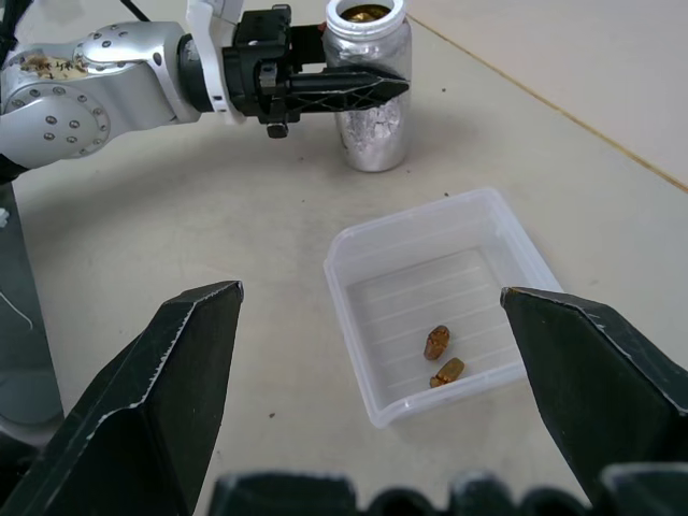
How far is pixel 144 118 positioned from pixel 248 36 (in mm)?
86

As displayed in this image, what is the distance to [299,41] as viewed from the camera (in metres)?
0.27

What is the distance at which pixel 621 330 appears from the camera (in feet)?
0.23

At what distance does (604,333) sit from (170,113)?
0.915 feet

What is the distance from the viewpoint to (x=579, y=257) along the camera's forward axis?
25.4 cm

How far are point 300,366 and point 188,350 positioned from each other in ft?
0.57

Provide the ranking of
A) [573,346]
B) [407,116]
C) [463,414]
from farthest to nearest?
[407,116] > [463,414] > [573,346]

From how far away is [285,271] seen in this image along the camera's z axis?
10.79 inches

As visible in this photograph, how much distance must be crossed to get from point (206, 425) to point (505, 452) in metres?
0.17

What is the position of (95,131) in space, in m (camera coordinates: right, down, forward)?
(-0.153, -0.079, 0.264)

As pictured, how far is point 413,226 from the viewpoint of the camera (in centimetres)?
24.6

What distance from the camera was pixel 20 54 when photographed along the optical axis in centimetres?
25.1

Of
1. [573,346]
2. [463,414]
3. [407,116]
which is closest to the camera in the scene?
[573,346]

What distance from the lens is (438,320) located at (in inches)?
9.61

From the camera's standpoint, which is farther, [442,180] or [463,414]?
[442,180]

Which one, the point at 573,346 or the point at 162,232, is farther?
the point at 162,232

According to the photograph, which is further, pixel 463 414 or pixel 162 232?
pixel 162 232

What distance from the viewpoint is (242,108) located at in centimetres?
26.0

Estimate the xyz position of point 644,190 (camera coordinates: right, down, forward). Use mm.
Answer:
(196, -43, 272)

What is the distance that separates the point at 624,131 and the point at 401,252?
191mm

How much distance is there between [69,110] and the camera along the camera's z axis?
25.0 cm

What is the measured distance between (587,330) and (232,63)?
23.6 cm

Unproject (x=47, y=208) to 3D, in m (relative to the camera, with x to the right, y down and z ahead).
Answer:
(-0.229, -0.039, 0.330)
